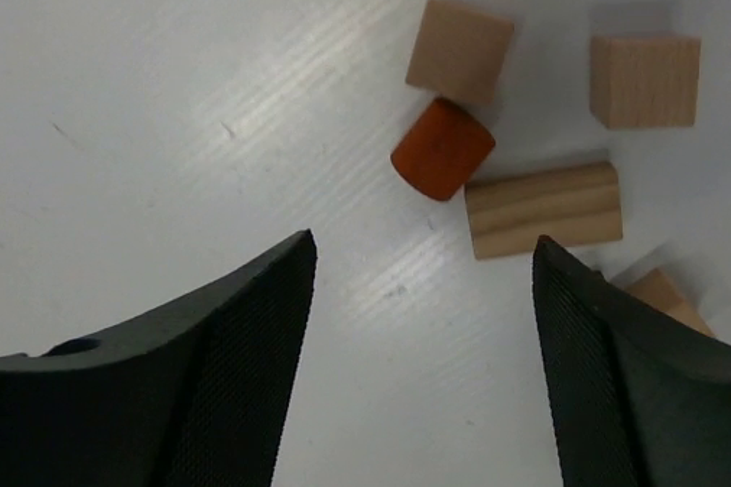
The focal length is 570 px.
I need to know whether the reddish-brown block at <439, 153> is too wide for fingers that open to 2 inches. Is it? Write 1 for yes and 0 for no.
0

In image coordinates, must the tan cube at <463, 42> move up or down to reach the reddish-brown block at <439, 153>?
down

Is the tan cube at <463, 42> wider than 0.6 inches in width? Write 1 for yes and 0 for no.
1

